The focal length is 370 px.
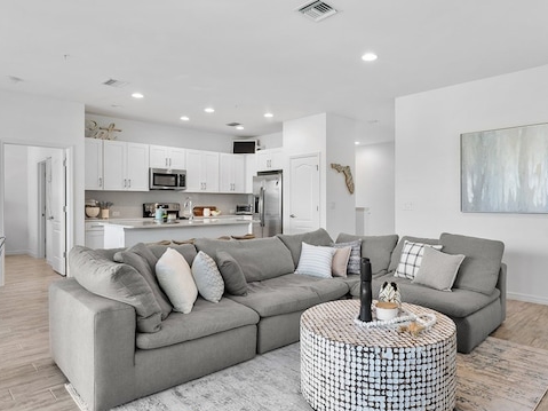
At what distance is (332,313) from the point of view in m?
2.44

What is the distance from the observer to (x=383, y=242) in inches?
162

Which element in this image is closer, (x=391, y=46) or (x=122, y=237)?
(x=391, y=46)

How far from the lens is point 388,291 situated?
2.37 metres

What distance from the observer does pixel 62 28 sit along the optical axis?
3.47 m

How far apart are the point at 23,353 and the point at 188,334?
1579 millimetres

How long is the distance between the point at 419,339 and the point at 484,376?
92cm

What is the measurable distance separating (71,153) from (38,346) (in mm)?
3620

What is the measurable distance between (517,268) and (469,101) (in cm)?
217

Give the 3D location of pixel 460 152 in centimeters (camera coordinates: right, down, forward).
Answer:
(244, -69, 474)

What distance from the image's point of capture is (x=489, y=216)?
4504 mm

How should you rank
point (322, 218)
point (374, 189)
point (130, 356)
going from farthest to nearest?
point (374, 189)
point (322, 218)
point (130, 356)

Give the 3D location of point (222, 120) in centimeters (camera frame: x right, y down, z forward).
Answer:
(-97, -162, 726)

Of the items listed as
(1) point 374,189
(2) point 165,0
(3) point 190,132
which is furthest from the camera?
(1) point 374,189

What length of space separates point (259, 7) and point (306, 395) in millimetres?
2823

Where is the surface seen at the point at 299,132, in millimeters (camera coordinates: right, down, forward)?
(480, -1357, 6937)

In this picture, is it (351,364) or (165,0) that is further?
(165,0)

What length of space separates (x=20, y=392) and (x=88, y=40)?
303 cm

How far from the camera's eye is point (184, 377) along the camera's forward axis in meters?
2.42

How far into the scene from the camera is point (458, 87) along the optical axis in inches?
189

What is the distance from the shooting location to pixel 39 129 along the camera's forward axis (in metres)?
5.71

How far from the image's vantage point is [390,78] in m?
4.62
